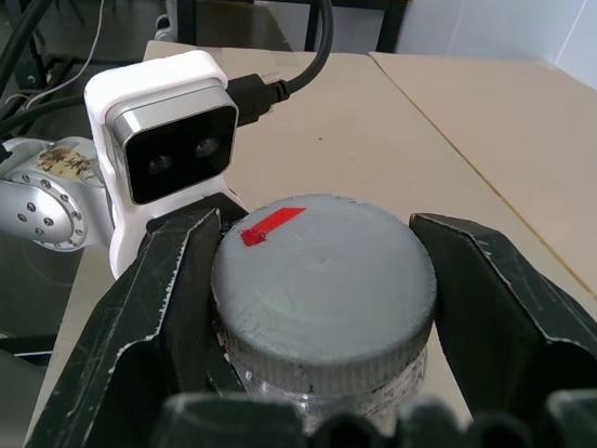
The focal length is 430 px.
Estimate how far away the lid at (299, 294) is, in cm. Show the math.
True size ≈ 4.3 cm
Opposite edges: (214, 294), (435, 294)
Apparent size = 435 - 214 = 221 px
Depth = focal length × true size / apparent size = 430 × 4.3 / 221 = 8.4 cm
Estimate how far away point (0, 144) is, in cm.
19.2
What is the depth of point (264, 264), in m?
0.09
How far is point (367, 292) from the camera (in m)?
0.08
